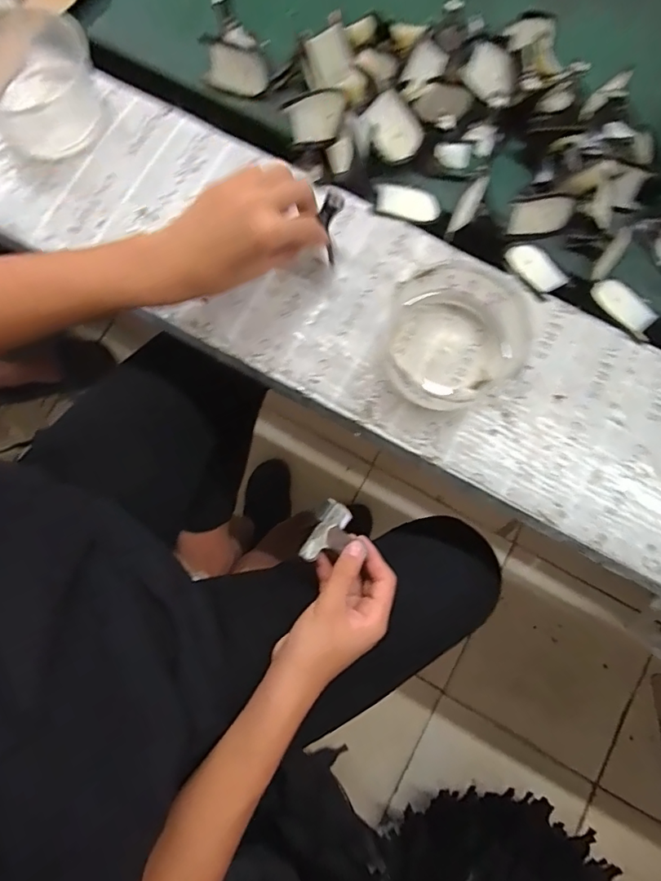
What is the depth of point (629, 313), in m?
0.475
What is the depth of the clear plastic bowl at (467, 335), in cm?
42.8
